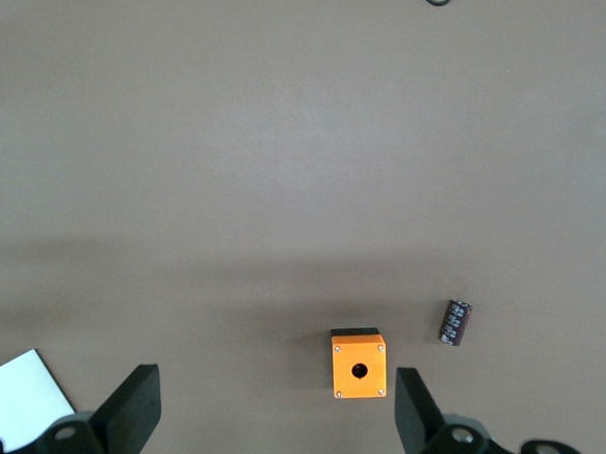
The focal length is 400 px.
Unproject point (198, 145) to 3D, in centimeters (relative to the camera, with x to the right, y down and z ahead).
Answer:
(-15.2, -11.7, 58.5)

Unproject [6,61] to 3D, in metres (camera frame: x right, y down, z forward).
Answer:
(-0.425, -0.237, 0.580)

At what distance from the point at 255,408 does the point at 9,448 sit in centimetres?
31.8

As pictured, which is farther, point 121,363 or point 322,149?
point 121,363

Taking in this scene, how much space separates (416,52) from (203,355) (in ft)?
1.79

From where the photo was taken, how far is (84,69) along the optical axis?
57.9cm

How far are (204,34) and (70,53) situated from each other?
195 mm

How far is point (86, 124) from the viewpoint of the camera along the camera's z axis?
23.07 inches

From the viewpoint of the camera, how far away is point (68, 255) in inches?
23.83

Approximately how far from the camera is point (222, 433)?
62.7cm

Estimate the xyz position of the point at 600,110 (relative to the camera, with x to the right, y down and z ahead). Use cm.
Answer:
(42.5, -16.7, 56.6)

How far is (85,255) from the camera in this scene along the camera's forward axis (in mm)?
605

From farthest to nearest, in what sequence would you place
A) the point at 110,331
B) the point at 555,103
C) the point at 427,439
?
the point at 110,331 → the point at 555,103 → the point at 427,439

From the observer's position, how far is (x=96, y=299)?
611 mm

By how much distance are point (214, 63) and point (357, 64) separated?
202mm

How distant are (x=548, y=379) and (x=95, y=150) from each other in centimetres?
76.5

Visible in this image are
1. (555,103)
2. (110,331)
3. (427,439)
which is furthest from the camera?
(110,331)

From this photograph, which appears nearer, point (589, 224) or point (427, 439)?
point (427, 439)

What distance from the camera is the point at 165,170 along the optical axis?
590 millimetres

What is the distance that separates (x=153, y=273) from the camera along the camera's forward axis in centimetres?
60.5

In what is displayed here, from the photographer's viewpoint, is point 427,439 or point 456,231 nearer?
point 427,439

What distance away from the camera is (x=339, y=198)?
588 millimetres

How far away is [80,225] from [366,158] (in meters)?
0.43
